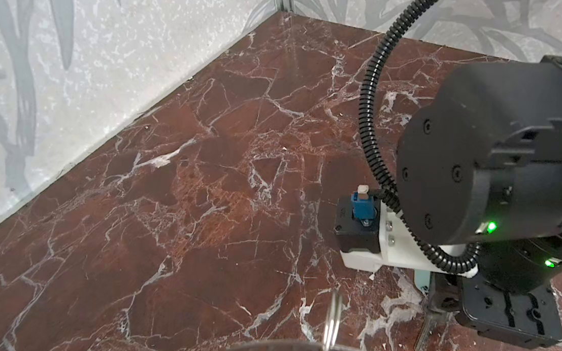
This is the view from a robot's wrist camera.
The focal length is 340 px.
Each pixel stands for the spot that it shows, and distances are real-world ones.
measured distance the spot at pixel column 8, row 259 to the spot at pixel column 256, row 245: 27.1cm
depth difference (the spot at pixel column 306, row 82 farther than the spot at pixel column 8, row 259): 15.0cm
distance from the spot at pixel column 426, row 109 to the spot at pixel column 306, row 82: 43.4cm
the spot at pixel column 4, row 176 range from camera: 47.6cm
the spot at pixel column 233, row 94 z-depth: 56.4cm
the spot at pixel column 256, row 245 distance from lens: 37.4cm
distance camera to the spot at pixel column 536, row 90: 11.3cm
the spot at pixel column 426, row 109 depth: 14.4cm
